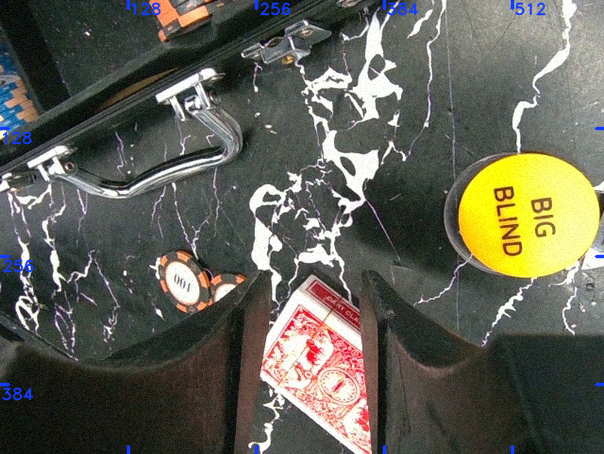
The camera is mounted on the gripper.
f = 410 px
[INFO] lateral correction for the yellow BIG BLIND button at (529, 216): Right.
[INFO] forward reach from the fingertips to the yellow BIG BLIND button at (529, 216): 1.9 centimetres.
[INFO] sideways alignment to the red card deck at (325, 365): 0.3 centimetres to the right.
